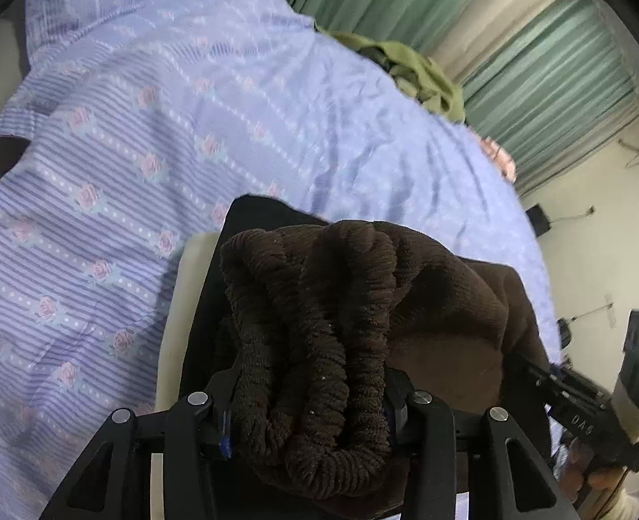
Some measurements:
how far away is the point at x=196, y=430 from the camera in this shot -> roughly 58 mm
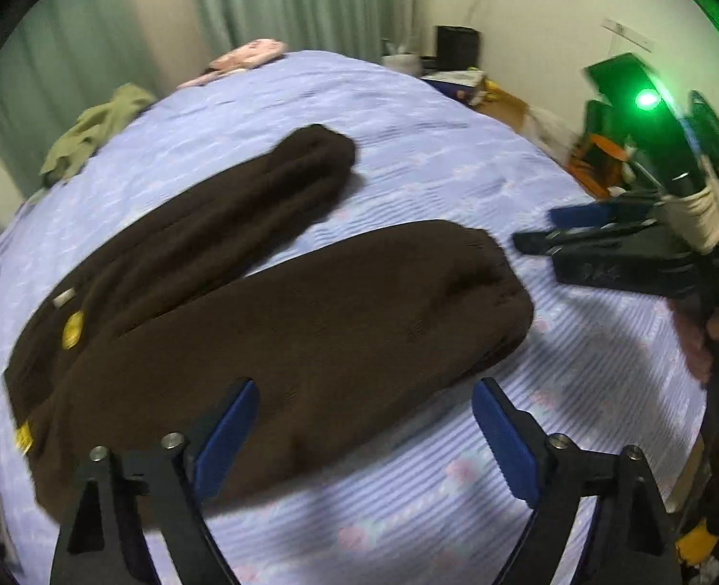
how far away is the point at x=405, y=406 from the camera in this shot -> roughly 155 mm
